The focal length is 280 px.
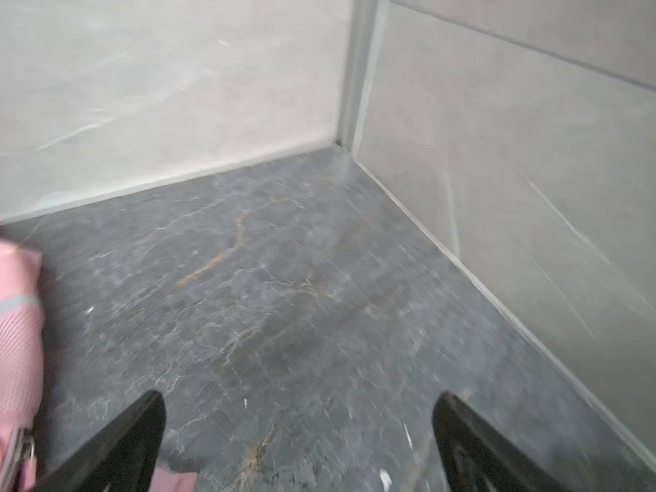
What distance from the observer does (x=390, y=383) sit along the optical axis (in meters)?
0.233

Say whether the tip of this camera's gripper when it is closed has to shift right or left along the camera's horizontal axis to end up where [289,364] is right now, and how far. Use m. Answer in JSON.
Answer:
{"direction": "left", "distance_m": 0.027}

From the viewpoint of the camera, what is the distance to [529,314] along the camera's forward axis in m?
0.315

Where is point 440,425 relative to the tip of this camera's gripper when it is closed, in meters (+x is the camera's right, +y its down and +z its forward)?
(0.044, 0.005, 0.001)

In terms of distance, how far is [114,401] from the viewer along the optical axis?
0.192 meters

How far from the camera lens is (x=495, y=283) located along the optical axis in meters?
0.342

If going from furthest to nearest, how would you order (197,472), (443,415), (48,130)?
(48,130) → (197,472) → (443,415)

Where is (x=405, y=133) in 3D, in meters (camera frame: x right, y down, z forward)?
(0.115, -0.159, 0.431)

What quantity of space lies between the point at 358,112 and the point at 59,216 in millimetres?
442

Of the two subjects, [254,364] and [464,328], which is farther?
[464,328]

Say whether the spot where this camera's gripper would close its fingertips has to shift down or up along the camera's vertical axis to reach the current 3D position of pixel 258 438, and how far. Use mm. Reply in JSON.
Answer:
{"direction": "down", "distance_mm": 78}

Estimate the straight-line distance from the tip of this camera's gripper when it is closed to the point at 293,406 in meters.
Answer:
0.134

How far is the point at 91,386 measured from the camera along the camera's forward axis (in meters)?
0.196

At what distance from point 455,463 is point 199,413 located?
0.597ft

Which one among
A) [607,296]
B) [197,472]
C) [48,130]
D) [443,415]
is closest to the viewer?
[443,415]

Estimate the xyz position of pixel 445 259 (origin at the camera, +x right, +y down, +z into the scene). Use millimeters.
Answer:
(134, 14, 331)

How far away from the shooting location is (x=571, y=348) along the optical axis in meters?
0.285

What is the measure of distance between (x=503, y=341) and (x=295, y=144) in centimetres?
37.9

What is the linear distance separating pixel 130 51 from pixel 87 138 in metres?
0.119

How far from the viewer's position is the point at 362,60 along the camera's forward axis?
41.6 centimetres

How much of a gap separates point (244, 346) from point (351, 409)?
10.0 centimetres

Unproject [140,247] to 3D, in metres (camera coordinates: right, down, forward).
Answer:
(-0.209, 0.001, 0.290)

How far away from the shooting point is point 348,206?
376 millimetres

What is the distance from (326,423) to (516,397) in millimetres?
162

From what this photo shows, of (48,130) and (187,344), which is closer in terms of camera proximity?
(187,344)

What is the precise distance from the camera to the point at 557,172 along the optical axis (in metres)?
0.284

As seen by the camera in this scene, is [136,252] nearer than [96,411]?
No
